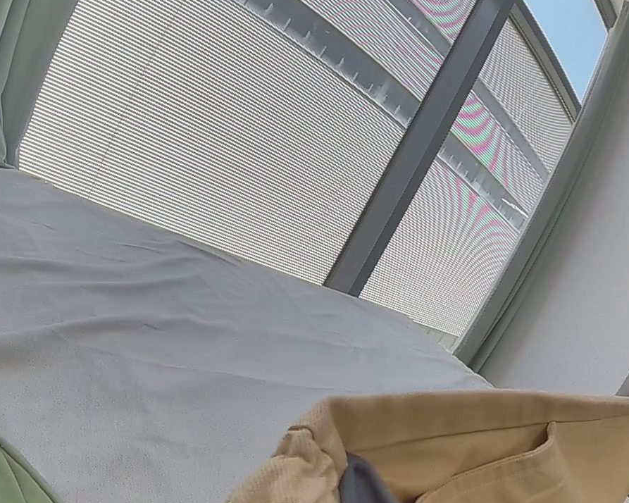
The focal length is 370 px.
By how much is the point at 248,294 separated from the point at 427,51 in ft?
4.228

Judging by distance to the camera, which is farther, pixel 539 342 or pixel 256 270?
pixel 539 342

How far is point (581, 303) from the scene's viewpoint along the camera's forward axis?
170.8cm

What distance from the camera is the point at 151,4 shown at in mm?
884

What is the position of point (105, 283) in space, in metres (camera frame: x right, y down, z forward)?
(-0.341, 0.049, 0.546)

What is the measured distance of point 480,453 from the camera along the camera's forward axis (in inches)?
4.02

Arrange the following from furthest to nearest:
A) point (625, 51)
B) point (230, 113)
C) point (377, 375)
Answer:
1. point (625, 51)
2. point (230, 113)
3. point (377, 375)

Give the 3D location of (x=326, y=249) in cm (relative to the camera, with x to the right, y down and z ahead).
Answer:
(5.0, -0.8, 154.0)

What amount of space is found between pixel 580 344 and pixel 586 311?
180mm

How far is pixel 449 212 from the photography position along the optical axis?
1.676 metres

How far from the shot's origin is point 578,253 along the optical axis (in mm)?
1781

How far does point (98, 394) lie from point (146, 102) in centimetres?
92.6

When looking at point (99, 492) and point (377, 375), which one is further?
point (377, 375)

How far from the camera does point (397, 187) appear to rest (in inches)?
58.14

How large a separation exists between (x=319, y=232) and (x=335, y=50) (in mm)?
702

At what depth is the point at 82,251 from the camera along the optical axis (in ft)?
1.989

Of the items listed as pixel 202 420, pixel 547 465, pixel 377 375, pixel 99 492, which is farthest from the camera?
pixel 377 375

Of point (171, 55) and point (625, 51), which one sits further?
point (625, 51)

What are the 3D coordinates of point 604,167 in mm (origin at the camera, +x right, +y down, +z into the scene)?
(1696, -514, 1762)

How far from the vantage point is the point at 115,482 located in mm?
249

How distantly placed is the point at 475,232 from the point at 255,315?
1.437 metres

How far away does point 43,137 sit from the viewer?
862 millimetres

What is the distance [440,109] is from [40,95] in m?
1.424
